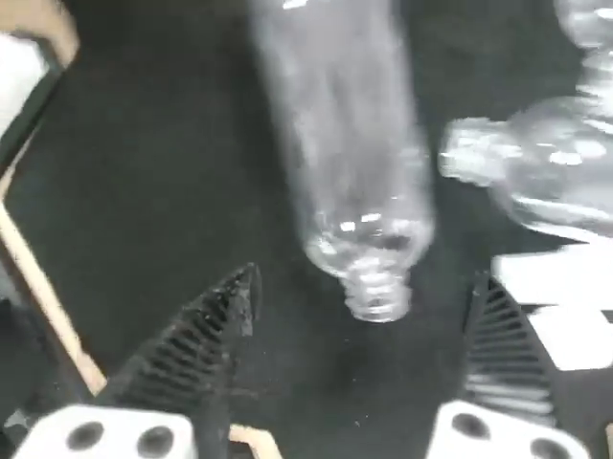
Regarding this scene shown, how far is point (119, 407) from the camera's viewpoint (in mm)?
80

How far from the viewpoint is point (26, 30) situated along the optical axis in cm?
13.9

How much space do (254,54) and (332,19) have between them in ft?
0.091

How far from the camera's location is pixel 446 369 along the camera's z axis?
6.77 inches

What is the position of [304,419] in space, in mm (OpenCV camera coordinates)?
(1, 79, 177)

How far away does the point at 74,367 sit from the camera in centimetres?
16.8

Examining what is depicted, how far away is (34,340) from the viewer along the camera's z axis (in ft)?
0.537

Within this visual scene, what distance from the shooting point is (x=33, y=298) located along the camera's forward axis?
161mm

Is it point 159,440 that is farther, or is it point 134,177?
point 134,177

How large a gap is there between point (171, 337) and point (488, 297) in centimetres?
7.8

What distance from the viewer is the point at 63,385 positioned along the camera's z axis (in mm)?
169

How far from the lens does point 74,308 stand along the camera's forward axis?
0.537 feet

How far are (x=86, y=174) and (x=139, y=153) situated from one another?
0.020m

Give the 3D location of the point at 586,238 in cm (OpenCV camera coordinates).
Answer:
(10.4, 0.5, 16.0)

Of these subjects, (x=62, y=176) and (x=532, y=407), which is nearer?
(x=532, y=407)

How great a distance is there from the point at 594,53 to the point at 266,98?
0.361 ft

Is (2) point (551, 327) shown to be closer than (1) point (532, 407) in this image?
No
